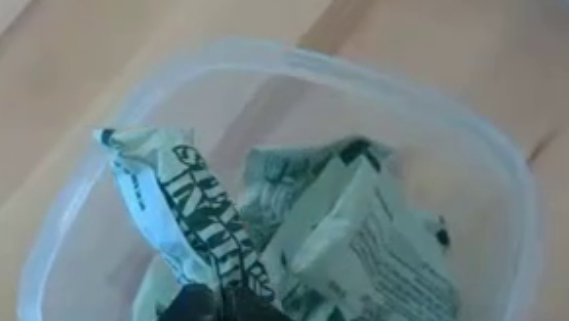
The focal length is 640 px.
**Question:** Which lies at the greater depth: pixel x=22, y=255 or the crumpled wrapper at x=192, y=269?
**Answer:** pixel x=22, y=255

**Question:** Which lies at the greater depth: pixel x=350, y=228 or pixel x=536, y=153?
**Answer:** pixel x=536, y=153

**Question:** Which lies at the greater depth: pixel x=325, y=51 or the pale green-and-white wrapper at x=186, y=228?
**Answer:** pixel x=325, y=51

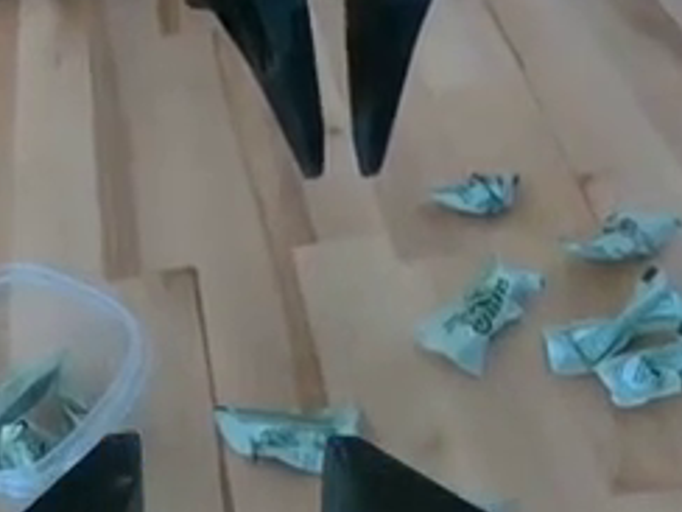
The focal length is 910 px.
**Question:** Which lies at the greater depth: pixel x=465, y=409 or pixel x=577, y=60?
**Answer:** pixel x=577, y=60

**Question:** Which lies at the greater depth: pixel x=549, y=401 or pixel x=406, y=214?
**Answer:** pixel x=406, y=214

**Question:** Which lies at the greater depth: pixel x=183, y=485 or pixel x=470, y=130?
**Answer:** pixel x=470, y=130

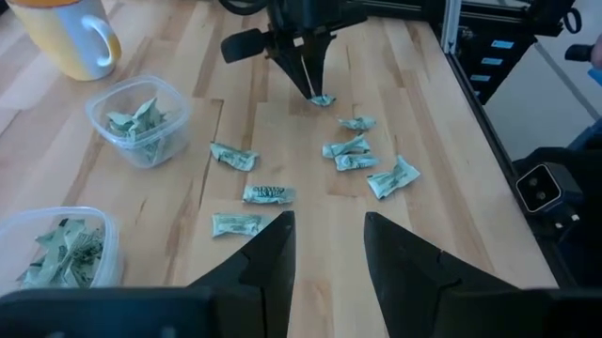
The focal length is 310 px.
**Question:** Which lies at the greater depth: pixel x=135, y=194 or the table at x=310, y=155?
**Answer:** table at x=310, y=155

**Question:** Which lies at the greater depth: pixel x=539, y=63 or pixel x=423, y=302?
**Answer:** pixel x=539, y=63

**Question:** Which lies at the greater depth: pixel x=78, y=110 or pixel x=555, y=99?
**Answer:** pixel x=555, y=99

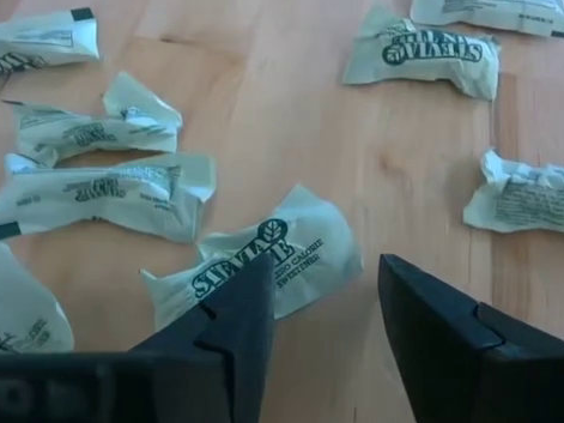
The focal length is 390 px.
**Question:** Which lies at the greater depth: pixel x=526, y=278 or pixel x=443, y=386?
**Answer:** pixel x=526, y=278

